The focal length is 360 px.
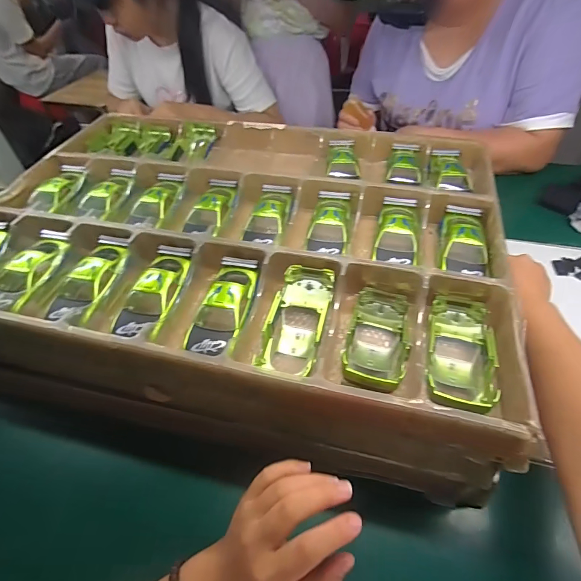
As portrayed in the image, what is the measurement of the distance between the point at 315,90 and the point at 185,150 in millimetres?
546

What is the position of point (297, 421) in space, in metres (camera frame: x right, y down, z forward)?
(0.006, 0.122, 0.322)

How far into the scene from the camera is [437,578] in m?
0.369

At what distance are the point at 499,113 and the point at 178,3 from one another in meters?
0.747

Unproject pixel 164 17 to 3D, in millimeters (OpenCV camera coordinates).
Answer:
(-286, -616, 853)

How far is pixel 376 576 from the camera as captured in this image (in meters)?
0.373

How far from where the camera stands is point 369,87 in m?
0.898

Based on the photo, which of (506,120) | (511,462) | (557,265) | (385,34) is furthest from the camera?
(385,34)

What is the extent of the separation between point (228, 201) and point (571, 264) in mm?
533

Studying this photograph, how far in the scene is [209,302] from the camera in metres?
0.356

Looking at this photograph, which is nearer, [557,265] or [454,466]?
[454,466]

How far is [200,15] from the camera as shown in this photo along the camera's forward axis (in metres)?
0.882

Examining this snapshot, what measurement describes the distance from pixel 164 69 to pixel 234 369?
95.7cm

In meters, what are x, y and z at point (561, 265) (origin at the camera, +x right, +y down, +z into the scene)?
(0.419, -0.036, 0.556)

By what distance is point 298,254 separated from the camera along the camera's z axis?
38.1cm

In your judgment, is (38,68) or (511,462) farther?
(38,68)

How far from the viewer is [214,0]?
990 mm

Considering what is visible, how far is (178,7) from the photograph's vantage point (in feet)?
2.829

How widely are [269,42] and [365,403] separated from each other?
0.988m

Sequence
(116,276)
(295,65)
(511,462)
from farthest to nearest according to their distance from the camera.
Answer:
(295,65) > (116,276) > (511,462)

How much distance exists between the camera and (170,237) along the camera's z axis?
42.4 cm

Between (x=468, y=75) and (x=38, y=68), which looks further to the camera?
(x=38, y=68)

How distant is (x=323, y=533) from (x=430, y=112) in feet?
2.774
